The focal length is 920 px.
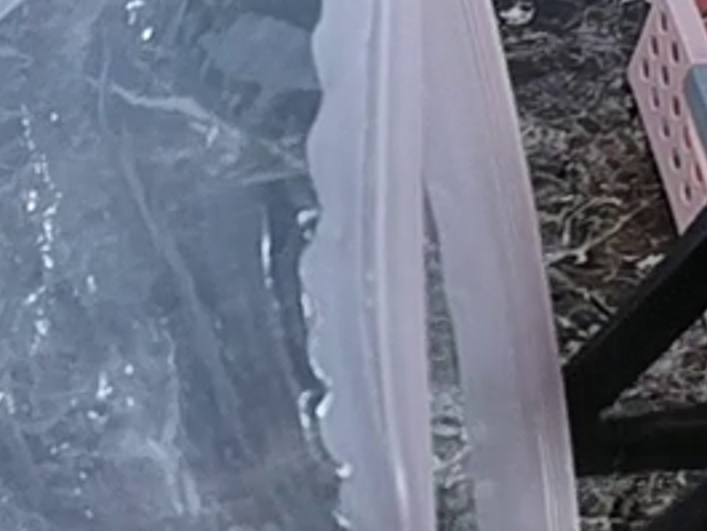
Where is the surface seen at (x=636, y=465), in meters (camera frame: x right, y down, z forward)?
(0.051, 0.037, 0.158)

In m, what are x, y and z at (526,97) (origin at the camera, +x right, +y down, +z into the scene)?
(0.073, -0.071, 0.379)

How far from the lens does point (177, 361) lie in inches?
12.84

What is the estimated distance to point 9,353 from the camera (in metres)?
0.322

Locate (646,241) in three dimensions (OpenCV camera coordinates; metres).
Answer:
(0.117, -0.009, 0.353)

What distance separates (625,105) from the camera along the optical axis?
14.97 inches

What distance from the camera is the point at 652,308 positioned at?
0.153 metres

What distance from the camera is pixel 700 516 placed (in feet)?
0.300

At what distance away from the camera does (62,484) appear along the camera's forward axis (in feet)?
0.994

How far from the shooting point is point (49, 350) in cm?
32.3

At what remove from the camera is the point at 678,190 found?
0.342 metres

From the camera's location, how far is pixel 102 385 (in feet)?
1.049
